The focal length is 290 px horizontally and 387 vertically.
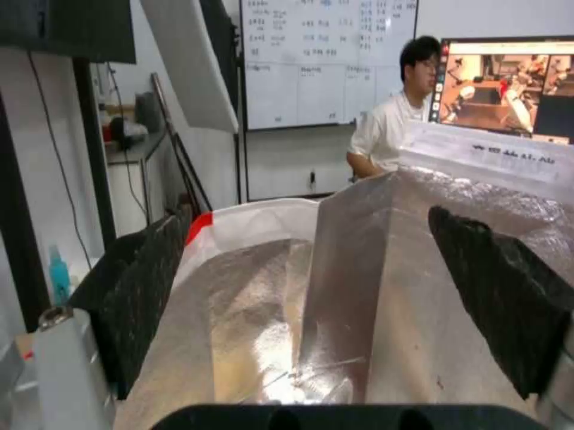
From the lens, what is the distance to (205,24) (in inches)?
52.84

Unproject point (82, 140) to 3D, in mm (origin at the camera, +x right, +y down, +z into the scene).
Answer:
(-840, -228, 1179)

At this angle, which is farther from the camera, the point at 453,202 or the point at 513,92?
the point at 513,92

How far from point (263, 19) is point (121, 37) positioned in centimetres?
142.0

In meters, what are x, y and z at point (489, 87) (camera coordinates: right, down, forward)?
(0.722, -0.344, 1.045)

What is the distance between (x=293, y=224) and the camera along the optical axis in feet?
0.898

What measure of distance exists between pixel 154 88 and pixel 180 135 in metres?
0.356

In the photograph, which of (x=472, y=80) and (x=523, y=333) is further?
(x=472, y=80)

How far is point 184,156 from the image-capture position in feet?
8.589

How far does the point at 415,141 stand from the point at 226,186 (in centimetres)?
270.4

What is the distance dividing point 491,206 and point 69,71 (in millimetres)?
1388

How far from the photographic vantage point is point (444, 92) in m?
1.122

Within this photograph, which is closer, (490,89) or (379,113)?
(490,89)

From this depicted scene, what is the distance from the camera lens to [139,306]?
3.39 inches

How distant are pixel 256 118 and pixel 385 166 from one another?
47.16 inches

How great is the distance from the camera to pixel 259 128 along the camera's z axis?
2.579 m

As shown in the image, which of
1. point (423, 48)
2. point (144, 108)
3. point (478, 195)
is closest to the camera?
point (478, 195)

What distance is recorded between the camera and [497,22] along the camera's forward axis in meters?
2.887

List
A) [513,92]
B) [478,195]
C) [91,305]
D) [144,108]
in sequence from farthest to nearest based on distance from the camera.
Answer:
[144,108], [513,92], [478,195], [91,305]

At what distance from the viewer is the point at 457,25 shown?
2.804 meters

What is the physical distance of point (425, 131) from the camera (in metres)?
0.256

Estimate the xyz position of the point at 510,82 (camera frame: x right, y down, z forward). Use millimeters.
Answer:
(773, -348, 1012)

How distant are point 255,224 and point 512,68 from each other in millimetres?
1169
